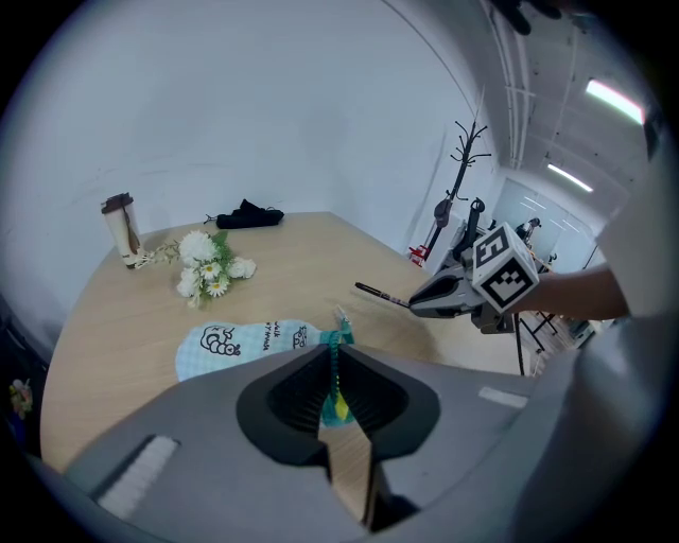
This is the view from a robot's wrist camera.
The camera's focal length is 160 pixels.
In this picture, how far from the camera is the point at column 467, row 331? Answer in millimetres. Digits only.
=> 299
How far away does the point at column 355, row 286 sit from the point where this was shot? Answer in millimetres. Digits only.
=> 366
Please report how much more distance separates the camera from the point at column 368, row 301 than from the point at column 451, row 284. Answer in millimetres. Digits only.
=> 95
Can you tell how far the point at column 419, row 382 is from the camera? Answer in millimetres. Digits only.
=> 54
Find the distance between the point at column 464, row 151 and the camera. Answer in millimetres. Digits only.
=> 995
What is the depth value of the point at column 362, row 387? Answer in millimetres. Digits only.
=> 75
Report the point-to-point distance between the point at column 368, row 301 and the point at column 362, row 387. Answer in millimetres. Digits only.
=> 264
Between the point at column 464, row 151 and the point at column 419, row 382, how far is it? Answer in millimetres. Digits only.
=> 1815
